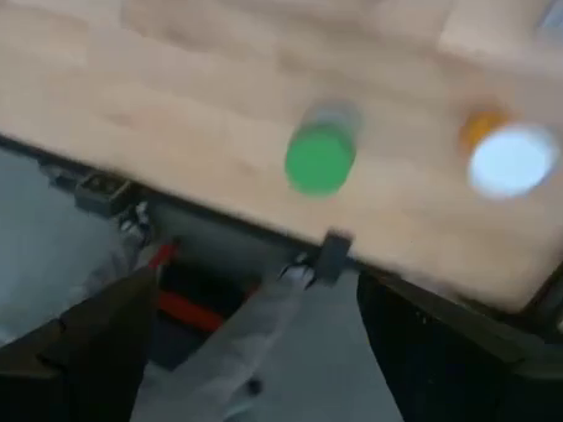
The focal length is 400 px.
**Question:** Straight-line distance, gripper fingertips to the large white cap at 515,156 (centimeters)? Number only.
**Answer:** 23.5

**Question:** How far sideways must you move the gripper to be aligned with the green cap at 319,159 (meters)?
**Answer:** right: 0.052

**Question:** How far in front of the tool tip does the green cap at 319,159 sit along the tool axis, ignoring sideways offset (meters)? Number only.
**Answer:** 0.171

